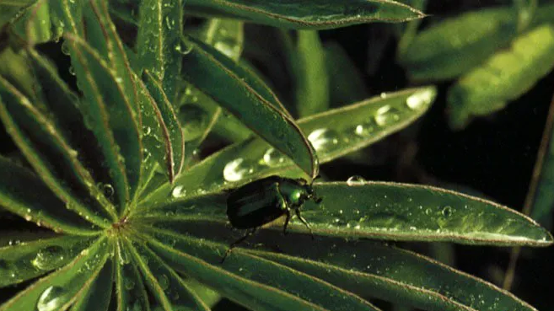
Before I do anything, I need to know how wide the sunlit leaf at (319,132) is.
Just about 0.007 m.
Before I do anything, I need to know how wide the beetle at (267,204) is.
Just about 0.007 m.
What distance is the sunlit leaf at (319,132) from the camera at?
About 0.114 m from the camera.
